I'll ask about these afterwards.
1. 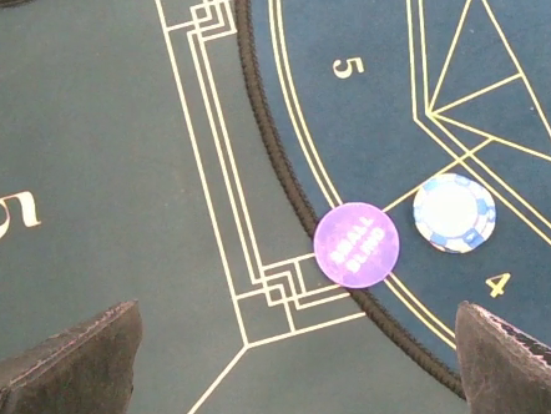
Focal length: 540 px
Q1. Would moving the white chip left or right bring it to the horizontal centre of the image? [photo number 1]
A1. left

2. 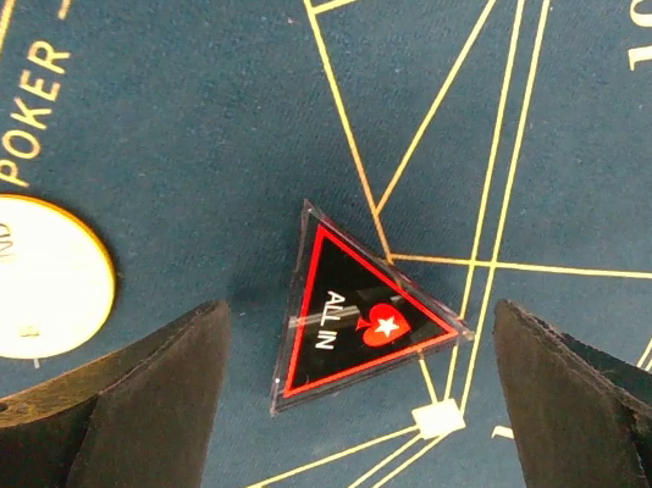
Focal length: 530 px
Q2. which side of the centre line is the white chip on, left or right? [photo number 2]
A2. left

